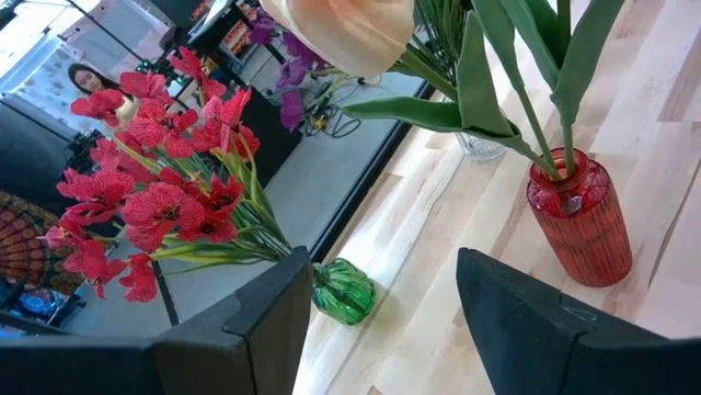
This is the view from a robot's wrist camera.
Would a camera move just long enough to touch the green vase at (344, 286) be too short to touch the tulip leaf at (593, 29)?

no

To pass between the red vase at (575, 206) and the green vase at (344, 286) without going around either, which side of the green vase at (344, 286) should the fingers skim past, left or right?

right

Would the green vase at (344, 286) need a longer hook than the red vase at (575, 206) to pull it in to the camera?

yes

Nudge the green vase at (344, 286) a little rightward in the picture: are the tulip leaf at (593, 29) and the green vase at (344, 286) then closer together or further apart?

closer together

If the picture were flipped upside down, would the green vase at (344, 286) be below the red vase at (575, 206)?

no

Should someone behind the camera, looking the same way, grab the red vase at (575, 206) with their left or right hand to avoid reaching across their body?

right

